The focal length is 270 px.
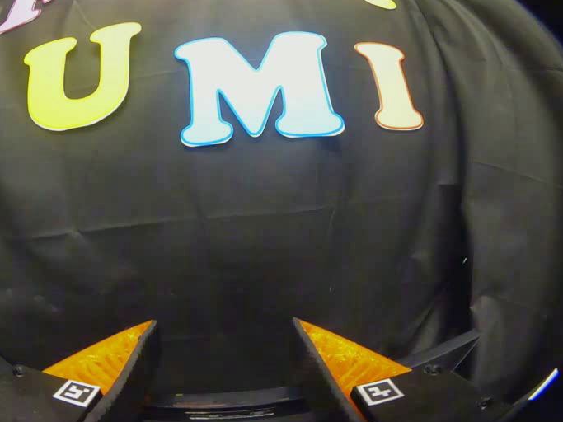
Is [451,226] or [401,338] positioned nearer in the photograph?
[451,226]

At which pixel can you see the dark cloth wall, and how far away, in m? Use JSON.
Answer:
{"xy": [223, 226], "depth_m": 0.581}

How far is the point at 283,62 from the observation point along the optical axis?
0.533m

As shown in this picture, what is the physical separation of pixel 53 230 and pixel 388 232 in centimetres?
86.4

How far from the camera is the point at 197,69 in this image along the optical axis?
0.495 metres

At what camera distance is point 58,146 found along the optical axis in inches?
17.28

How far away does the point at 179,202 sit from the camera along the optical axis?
0.546 meters

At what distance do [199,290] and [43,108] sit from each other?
0.650m

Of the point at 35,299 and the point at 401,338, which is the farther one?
the point at 401,338

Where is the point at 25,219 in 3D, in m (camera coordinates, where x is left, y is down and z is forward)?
(0.601, 0.017, 0.427)

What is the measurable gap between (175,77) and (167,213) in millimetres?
352

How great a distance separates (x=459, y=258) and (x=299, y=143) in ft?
2.134

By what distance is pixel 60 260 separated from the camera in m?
0.481

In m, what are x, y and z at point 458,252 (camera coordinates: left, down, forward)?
(-0.583, 0.141, 0.727)

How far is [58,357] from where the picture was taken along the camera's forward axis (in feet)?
1.628

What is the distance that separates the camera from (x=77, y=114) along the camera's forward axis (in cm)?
44.1

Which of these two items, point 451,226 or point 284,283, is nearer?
point 284,283

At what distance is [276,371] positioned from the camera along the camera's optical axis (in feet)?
2.395
